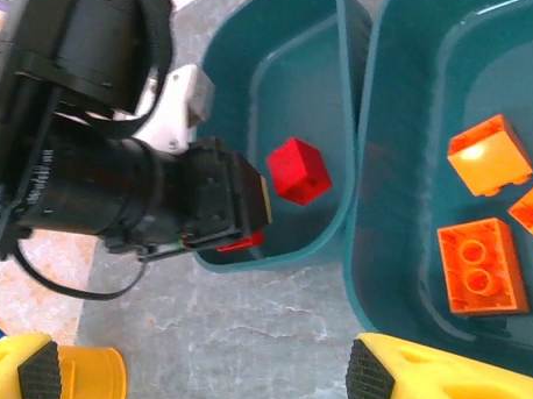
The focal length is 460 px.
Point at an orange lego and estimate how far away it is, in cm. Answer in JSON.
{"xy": [488, 155], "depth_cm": 25.3}
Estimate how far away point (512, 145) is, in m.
0.245
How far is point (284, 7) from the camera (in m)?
0.405
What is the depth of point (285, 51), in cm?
44.3
